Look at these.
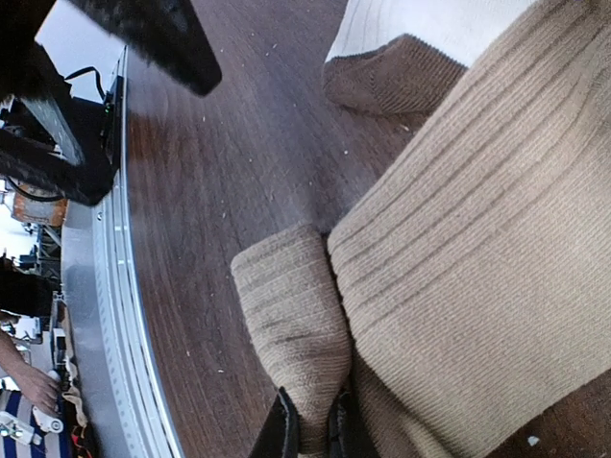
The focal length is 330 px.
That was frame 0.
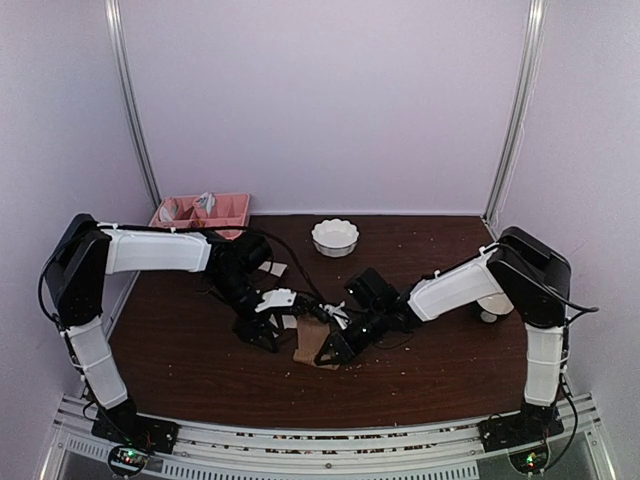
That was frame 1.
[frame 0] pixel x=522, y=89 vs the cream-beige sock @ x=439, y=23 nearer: pixel x=522, y=89
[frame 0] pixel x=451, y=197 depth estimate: 7 cm
